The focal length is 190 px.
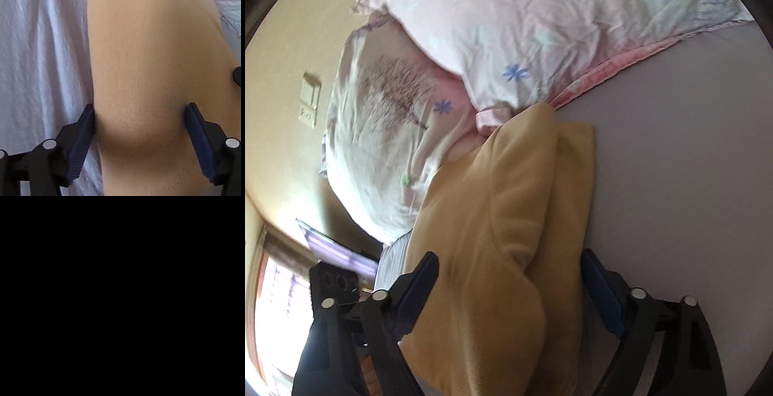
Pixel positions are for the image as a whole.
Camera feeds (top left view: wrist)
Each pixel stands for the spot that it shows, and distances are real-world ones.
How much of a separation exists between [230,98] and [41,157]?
172 millimetres

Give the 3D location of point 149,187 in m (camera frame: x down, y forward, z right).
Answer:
(0.060, 0.113, 0.017)

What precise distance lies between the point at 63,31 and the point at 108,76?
2.04 inches

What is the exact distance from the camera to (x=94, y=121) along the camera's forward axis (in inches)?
4.80

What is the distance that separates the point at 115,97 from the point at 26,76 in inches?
2.33

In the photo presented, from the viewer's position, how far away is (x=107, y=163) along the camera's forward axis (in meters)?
0.12

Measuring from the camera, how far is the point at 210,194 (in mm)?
226

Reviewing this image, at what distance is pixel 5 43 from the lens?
0.10 meters

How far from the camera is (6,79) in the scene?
0.10m

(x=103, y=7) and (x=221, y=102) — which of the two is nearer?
(x=103, y=7)

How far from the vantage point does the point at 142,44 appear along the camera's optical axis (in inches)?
4.82

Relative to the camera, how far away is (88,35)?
0.444 feet

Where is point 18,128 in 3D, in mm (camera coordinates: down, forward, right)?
(21, 103, -63)

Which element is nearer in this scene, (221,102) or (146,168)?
(146,168)

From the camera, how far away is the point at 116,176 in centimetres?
11.8

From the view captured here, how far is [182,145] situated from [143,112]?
0.04m

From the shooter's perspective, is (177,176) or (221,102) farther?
(221,102)

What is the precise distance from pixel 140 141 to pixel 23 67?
0.09 metres

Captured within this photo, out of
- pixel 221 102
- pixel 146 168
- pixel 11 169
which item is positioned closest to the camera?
pixel 11 169

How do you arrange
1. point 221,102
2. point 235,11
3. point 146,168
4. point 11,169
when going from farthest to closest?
point 235,11 > point 221,102 > point 146,168 > point 11,169

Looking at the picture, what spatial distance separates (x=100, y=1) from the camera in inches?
5.16

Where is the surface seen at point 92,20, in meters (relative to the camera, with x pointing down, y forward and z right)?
(-0.058, 0.133, -0.022)

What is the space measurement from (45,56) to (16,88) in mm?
32
